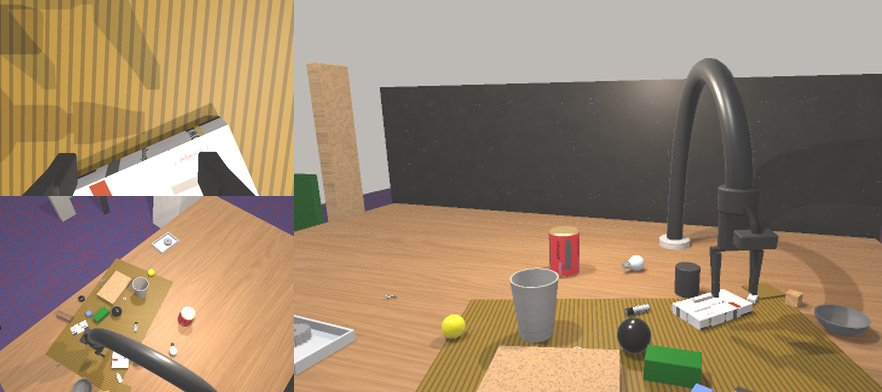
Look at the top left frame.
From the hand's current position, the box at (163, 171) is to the right.
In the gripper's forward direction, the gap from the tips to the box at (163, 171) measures 0.04 m.
